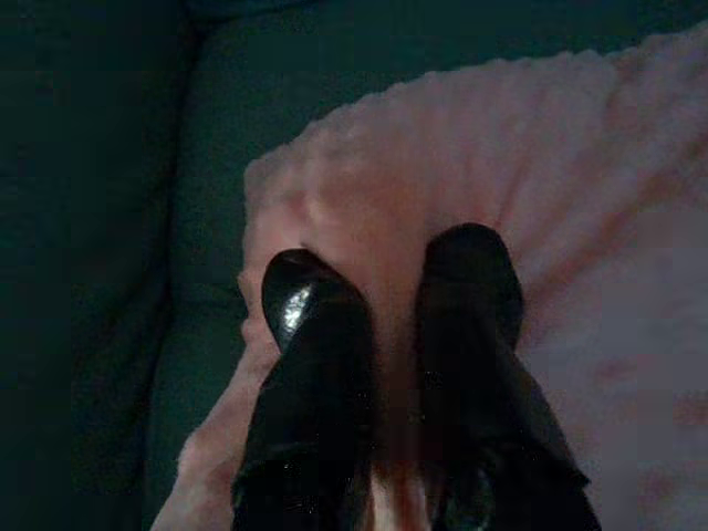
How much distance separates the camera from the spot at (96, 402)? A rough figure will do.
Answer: I'd say 21 cm.
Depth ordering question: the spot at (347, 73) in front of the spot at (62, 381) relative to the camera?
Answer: no
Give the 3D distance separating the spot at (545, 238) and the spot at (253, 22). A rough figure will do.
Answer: That's roughly 33 cm.
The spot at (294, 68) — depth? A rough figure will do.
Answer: Roughly 31 cm.
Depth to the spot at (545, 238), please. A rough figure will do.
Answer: About 11 cm.
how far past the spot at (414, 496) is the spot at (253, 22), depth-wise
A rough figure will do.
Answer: Around 28 cm, I think.
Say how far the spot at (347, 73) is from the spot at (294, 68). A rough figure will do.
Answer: About 4 cm.
